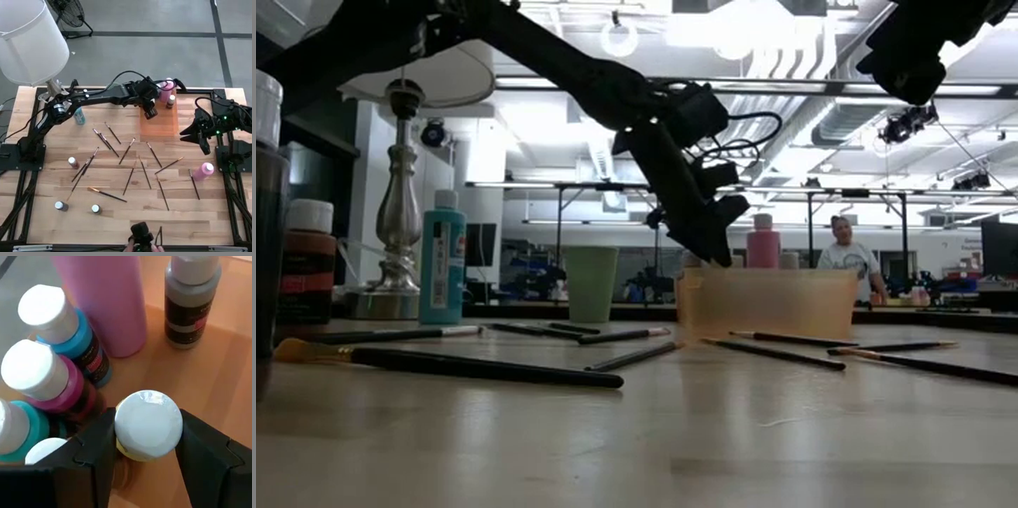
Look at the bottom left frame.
The real-world width of the white-capped yellow bottle at (148, 427) is close to 1.1 inches.
Seen from the camera, the white-capped yellow bottle at (148, 427) lies at a depth of 3.5 inches.
